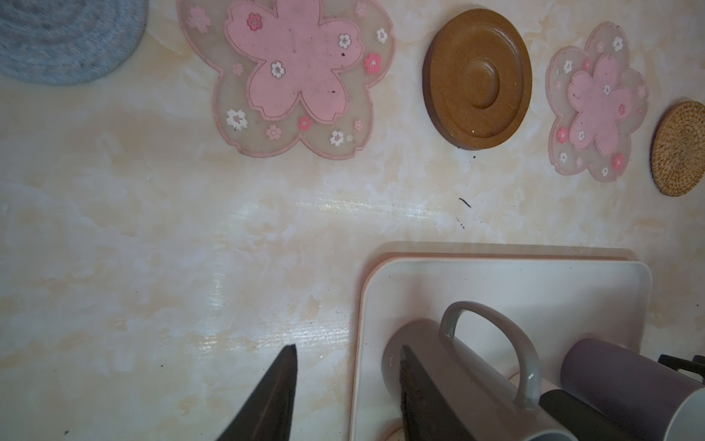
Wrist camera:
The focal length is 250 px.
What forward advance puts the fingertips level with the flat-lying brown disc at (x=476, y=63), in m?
About 0.190 meters
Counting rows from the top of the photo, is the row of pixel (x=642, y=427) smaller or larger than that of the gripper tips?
Larger
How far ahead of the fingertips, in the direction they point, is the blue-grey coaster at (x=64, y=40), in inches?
About 4.4 inches
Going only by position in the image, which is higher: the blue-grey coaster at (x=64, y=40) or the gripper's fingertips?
The blue-grey coaster at (x=64, y=40)
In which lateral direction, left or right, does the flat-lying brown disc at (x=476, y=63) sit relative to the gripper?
Right
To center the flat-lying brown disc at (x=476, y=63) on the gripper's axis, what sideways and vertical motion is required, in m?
Right 0.114 meters, up 0.103 meters
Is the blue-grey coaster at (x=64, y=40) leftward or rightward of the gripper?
Left
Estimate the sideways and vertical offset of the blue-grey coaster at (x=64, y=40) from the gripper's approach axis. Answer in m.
Left 0.168 meters, up 0.109 meters
